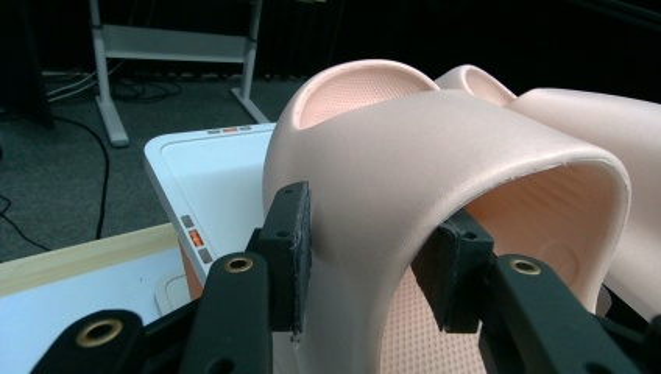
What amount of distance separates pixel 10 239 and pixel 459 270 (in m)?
1.423

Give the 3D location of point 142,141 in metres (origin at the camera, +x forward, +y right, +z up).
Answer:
(1.571, -0.876, 0.217)

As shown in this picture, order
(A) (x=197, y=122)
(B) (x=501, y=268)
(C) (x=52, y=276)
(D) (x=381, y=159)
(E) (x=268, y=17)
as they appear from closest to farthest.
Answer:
1. (B) (x=501, y=268)
2. (D) (x=381, y=159)
3. (C) (x=52, y=276)
4. (A) (x=197, y=122)
5. (E) (x=268, y=17)

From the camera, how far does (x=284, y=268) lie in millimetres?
73

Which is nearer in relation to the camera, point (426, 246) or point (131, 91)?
point (426, 246)

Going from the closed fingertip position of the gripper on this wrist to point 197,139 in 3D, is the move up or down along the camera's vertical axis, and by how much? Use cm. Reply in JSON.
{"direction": "up", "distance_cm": 4.3}

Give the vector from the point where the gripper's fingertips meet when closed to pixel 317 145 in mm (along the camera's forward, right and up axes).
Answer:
(13, -15, 23)

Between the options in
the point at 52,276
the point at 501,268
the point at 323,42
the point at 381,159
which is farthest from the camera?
the point at 323,42

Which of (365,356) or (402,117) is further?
(402,117)

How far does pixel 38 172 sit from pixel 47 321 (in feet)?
4.352

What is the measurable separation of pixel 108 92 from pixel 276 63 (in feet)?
3.764

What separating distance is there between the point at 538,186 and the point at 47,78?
2267mm

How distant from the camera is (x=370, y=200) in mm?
86

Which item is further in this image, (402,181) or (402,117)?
(402,117)

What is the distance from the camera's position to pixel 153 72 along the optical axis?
2.033 m

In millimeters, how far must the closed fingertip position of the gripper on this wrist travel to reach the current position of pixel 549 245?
96

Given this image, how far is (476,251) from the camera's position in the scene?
7.1 cm

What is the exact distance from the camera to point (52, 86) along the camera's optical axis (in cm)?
167.8

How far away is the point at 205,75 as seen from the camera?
2.210 meters

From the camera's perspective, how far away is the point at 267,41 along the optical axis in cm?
228.8

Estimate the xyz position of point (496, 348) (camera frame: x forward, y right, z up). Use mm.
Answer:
(65, 32, -31)

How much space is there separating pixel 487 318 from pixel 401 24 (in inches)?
63.98

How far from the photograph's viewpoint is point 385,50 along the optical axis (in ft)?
5.069

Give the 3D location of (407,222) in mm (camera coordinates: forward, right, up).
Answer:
(76, 17, -8)

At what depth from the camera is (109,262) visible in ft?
1.179

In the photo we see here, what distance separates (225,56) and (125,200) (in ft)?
3.399

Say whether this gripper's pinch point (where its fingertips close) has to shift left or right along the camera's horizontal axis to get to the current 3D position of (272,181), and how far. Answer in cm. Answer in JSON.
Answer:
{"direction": "left", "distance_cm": 3.6}
